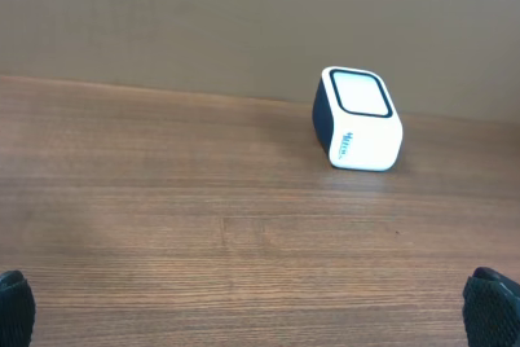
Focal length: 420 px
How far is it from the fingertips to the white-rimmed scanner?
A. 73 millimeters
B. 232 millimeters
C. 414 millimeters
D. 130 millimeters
C
